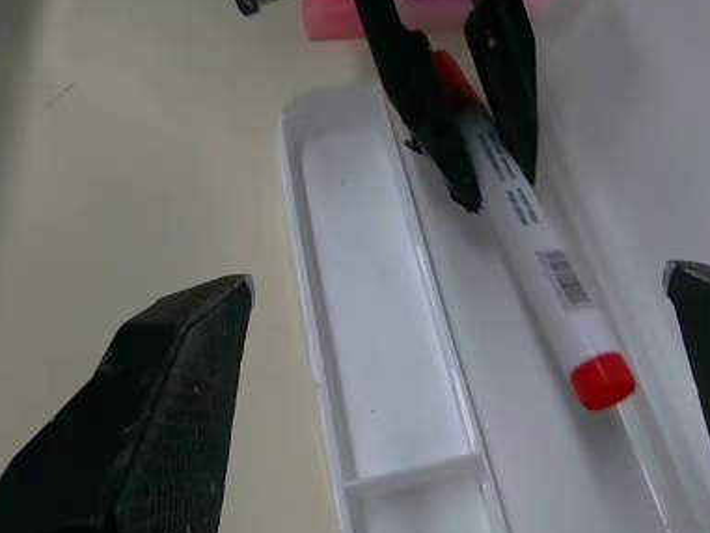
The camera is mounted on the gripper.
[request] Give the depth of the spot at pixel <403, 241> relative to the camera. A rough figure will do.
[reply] Roughly 10 inches
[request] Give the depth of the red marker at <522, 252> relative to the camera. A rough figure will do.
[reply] Roughly 8 inches
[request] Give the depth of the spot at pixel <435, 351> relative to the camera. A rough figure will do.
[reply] Roughly 9 inches
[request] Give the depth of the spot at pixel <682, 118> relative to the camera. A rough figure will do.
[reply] Roughly 8 inches
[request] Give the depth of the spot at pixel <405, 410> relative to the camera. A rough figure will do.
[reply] Roughly 9 inches
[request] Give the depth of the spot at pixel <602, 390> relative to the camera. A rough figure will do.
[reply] Roughly 7 inches
